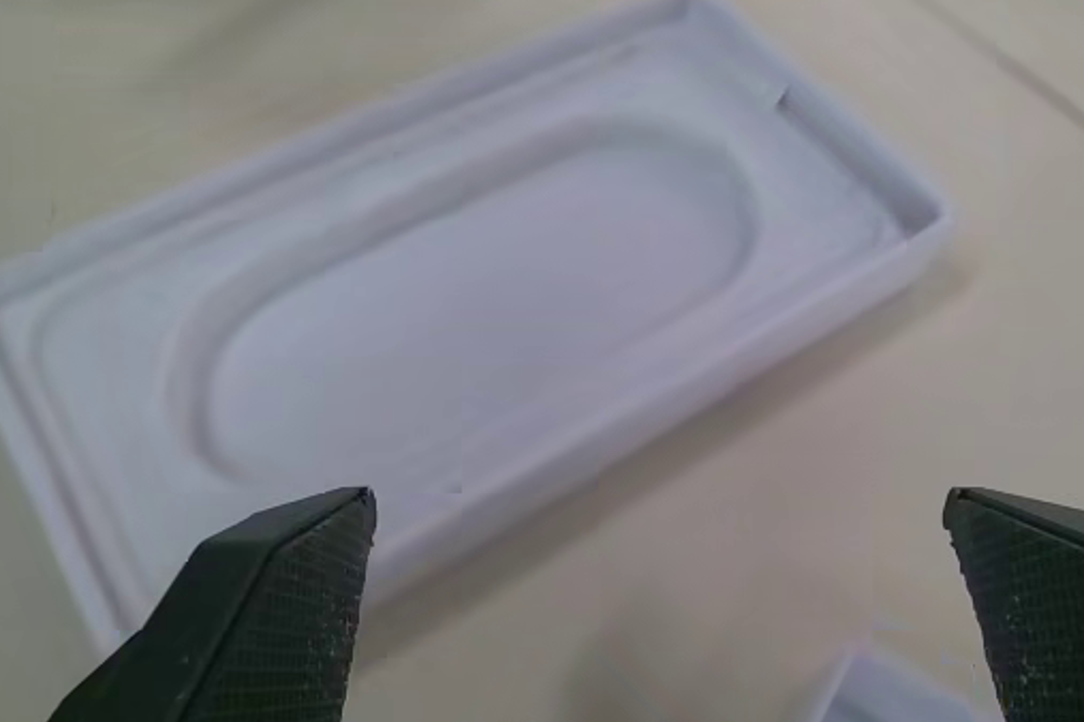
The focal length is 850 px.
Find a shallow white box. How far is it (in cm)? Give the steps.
Position in the image: (193, 372)
Edges: (33, 497), (878, 141)
Apparent size = sqrt((878 - 33)^2 + (497 - 141)^2) = 917 px
Physical size: about 19.3 cm
Distance = focal length * physical size / apparent size = 850 * 19.3 / 917 = 17.9 cm
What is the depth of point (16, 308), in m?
0.174
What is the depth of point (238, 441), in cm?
16.3
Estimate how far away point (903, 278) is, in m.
0.182
